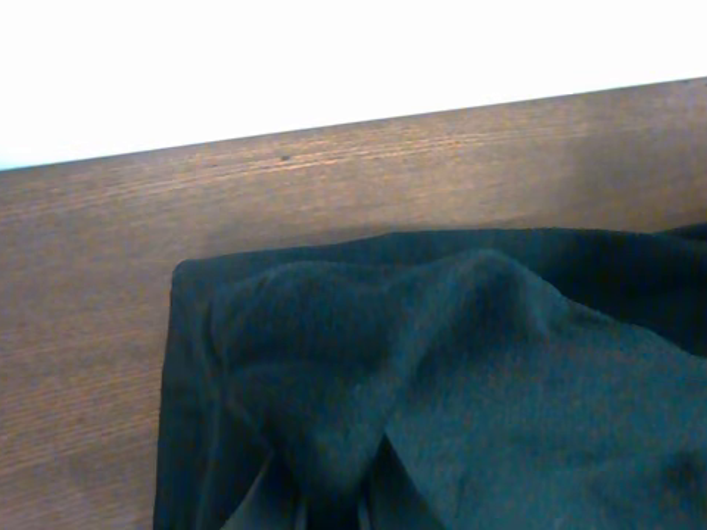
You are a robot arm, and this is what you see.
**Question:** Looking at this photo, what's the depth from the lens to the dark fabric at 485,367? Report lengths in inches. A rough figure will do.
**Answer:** Estimated at 10 in.

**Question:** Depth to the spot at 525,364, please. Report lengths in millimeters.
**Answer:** It's about 256 mm away.

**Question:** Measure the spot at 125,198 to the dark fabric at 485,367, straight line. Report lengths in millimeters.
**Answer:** I get 211 mm.

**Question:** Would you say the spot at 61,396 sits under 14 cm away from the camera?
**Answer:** no

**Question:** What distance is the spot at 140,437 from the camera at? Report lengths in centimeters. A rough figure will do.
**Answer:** Looks like 22 cm.

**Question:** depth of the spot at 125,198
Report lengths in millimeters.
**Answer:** Around 253 mm.

